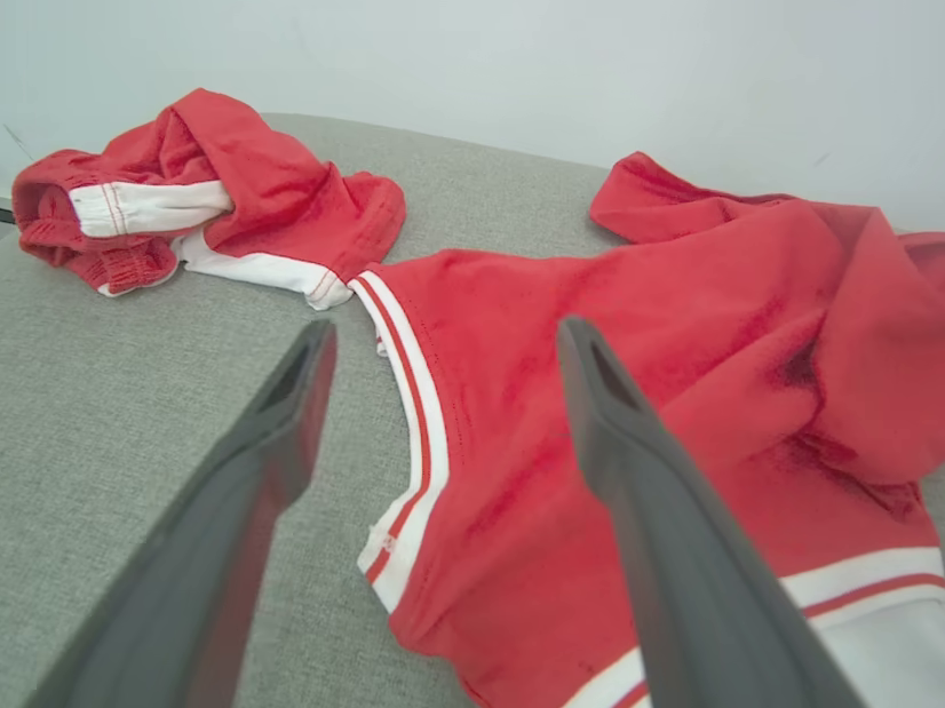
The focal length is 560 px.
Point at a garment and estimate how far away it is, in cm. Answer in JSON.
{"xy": [207, 191], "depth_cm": 28.9}
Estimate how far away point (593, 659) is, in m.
0.172
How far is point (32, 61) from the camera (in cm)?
72.6
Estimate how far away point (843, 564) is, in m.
0.195
